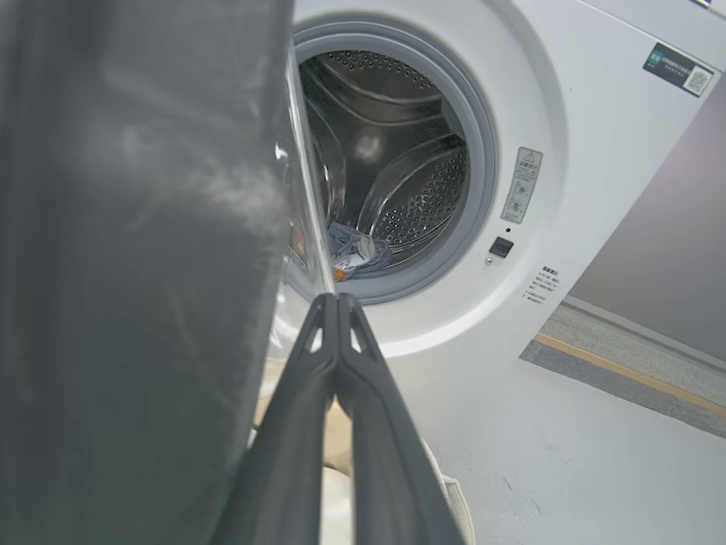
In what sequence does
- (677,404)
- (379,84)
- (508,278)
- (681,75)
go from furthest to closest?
(677,404) → (379,84) → (508,278) → (681,75)

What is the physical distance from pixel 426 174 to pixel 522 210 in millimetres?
345

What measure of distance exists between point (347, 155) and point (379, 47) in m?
0.39

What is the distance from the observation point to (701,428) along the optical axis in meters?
1.15

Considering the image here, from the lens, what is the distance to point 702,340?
128.0cm

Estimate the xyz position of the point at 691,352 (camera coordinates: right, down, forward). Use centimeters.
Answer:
(113.4, 27.6, 130.2)

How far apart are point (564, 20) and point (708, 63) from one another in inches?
5.72

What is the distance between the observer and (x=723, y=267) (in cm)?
116.3

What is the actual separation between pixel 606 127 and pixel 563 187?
0.07 metres

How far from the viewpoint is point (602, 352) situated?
1.19 m

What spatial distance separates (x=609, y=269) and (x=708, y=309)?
1.052 feet

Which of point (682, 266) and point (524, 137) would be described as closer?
point (524, 137)

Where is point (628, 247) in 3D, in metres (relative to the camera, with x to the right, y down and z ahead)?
(0.874, -0.082, 1.248)

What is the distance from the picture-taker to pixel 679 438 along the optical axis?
3.695 ft

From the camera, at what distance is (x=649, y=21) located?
0.34 meters

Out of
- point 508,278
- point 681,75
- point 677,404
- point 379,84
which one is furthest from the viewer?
point 677,404

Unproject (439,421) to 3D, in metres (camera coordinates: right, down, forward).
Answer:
(0.114, 0.226, 0.574)

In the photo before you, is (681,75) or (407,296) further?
(407,296)

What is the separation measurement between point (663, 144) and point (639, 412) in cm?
114.0

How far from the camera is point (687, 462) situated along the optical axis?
1.04 meters

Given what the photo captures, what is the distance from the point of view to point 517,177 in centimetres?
42.2

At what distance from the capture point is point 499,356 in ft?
1.68

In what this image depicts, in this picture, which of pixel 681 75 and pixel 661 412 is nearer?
pixel 681 75
